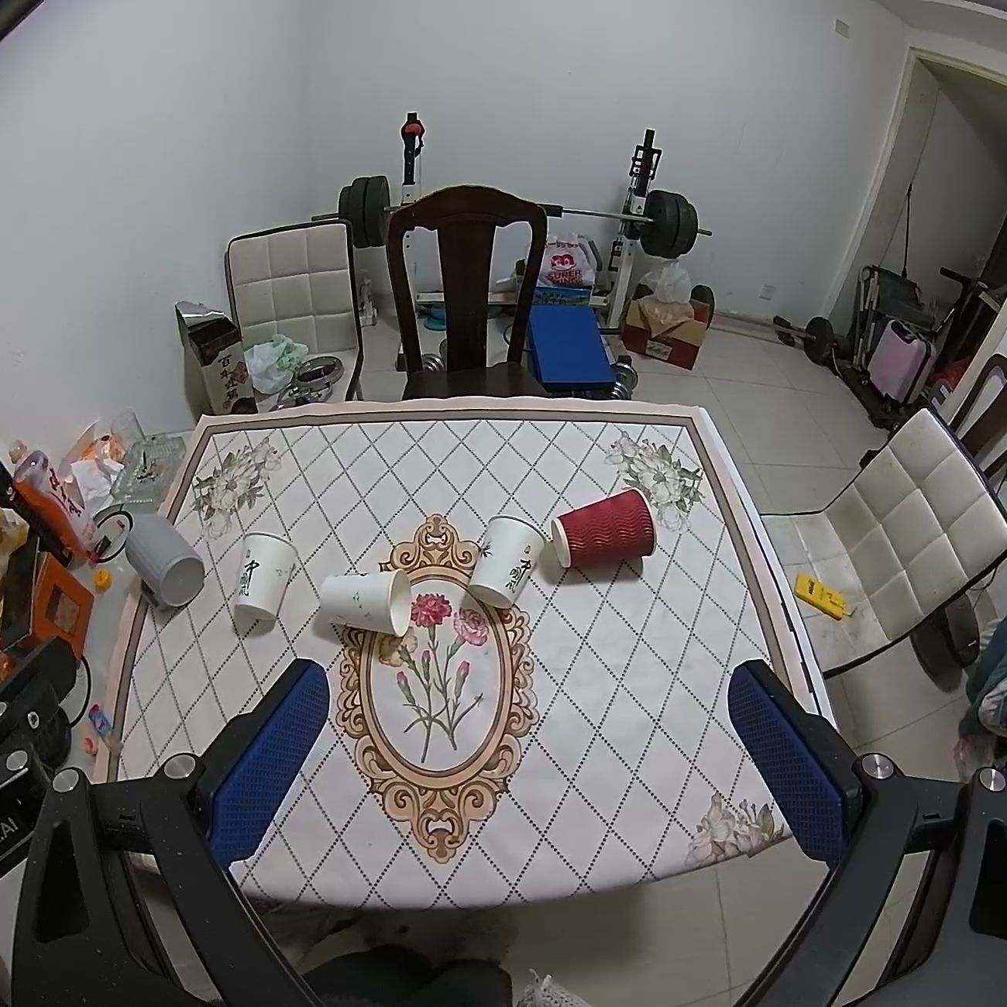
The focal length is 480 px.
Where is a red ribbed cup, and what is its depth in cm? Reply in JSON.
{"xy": [616, 529], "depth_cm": 54.5}
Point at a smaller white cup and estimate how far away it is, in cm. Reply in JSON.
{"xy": [267, 564], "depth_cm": 48.7}
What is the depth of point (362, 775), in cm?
41.7
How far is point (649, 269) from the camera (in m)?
1.982
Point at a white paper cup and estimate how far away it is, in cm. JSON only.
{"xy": [513, 543], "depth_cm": 52.8}
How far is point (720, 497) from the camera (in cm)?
68.7
